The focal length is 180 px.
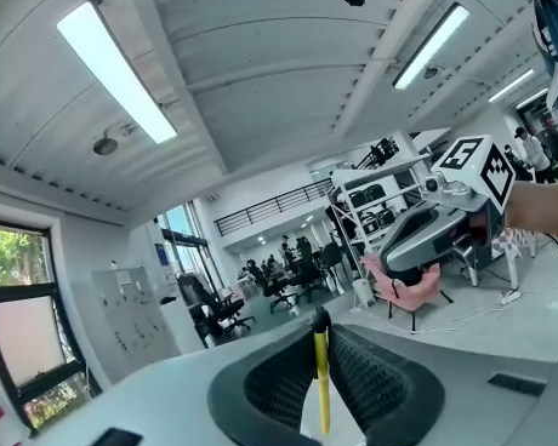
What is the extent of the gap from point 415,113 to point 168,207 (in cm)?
658.5

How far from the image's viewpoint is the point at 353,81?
247.2 cm

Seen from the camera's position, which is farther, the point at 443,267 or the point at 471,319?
the point at 443,267

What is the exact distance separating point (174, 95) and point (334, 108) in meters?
2.668

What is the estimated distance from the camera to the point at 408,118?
13.210ft

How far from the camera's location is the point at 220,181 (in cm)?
360.2

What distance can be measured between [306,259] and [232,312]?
224.3cm

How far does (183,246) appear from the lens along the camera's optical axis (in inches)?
276.14

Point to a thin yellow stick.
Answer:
[322, 381]

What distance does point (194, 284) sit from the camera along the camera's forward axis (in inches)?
186.70

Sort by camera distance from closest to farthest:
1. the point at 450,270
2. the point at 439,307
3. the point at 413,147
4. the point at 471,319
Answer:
1. the point at 471,319
2. the point at 439,307
3. the point at 450,270
4. the point at 413,147

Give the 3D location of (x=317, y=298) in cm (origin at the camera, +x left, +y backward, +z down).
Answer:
(-84.8, -397.3, 178.3)

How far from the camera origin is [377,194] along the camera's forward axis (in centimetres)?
327.8

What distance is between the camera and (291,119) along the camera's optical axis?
3116mm

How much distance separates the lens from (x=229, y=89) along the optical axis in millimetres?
2097

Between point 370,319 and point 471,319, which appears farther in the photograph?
point 370,319

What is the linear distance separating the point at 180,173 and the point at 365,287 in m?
4.213

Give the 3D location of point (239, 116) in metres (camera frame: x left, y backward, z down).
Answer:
(0.649, -2.662, -1.615)
